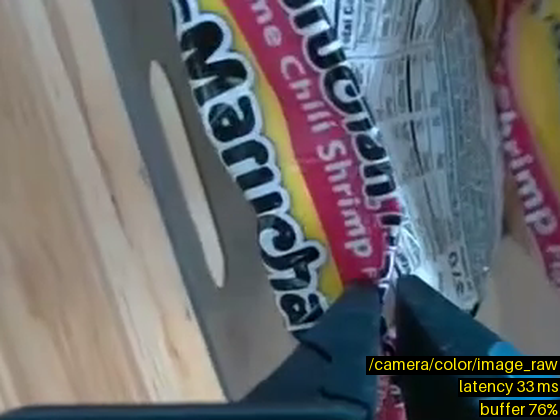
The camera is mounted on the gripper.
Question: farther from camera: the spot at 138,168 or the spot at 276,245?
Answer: the spot at 138,168

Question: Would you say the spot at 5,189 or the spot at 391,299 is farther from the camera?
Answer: the spot at 5,189

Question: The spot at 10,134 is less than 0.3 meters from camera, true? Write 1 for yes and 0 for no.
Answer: 1

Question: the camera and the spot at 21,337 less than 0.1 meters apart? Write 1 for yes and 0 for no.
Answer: 0

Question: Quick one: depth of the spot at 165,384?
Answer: 0.21 meters

